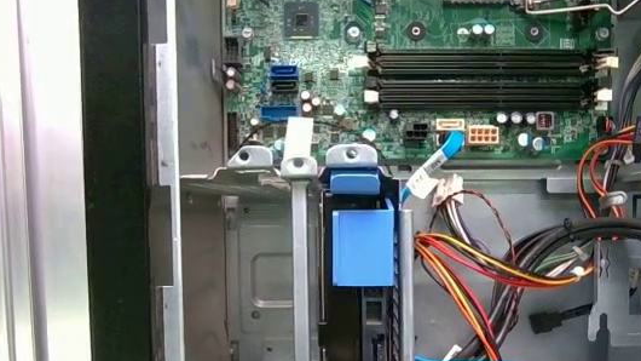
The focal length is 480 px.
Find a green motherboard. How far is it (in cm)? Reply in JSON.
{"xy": [325, 12], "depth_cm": 29.8}
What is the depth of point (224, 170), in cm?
16.3
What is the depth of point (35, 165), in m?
0.315
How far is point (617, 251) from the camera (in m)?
0.265
